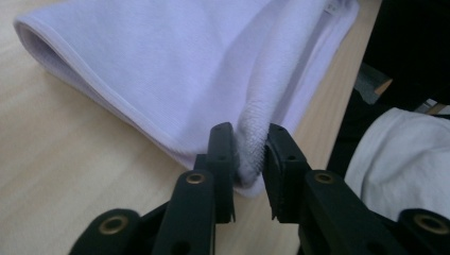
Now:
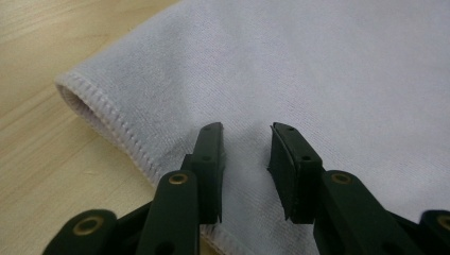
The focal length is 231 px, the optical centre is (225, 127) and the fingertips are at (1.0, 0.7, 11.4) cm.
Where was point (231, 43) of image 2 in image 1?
[158, 12]
